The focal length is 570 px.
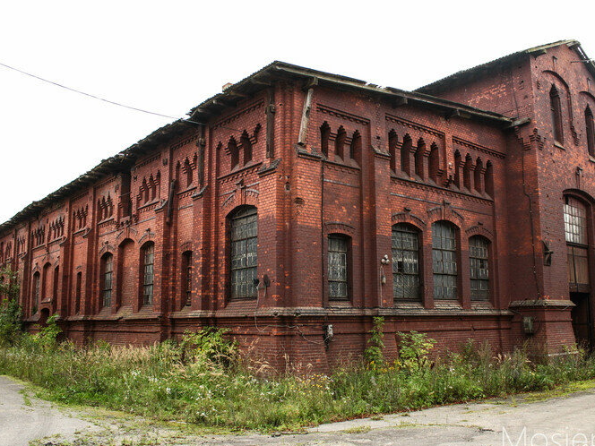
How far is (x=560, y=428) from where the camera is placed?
885 centimetres

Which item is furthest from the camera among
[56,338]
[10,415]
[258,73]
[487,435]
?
[56,338]

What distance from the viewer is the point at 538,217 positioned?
17.1m

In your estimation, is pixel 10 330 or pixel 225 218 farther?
pixel 10 330

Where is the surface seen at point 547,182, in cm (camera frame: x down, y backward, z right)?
(-130, -1766, 796)

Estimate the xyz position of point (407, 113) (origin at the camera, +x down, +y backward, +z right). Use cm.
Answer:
(-312, -1592, 312)

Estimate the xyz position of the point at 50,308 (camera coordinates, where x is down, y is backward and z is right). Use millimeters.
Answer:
(3861, -25978, -11126)

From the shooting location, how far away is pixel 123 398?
11.7 metres

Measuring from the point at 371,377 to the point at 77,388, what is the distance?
6731 millimetres

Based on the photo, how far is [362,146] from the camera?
1464 cm

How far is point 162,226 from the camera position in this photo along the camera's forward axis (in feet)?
58.7

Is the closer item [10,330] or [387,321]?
[387,321]

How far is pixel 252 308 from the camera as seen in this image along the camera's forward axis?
13749mm

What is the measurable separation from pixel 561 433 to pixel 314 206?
23.4 ft

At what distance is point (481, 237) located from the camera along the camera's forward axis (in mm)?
17494

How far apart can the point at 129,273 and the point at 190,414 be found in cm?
1145

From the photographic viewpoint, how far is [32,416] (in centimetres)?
1061

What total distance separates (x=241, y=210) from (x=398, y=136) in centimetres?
479

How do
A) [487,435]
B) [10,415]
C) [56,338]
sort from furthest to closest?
[56,338]
[10,415]
[487,435]

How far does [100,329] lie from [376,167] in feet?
43.0

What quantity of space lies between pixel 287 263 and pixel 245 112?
4.45m

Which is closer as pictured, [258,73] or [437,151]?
[258,73]

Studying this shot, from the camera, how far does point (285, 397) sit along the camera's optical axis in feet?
35.1
